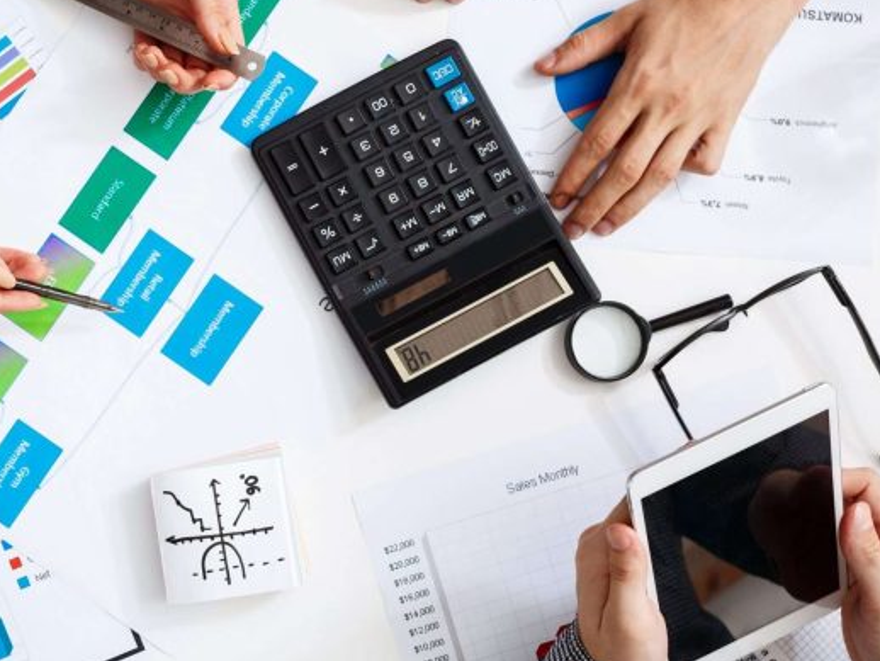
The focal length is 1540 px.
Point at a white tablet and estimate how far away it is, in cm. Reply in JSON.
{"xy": [743, 534], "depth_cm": 90.9}
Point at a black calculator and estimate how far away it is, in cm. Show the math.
Pixel: (423, 221)
Opposite edges: (345, 92), (498, 350)
Span in pixels = √((498 - 345)² + (350 - 92)²) = 300 px
Real span ≈ 19.1 cm
Depth = focal length · real span / span in pixels = 1540 · 19.1 / 300 = 98.0 cm
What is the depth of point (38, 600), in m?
1.00
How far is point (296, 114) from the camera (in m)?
1.00
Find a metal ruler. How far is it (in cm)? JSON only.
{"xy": [106, 0], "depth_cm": 101.6}
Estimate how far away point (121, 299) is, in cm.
100.3
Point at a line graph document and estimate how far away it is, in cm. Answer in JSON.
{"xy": [507, 570], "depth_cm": 98.2}
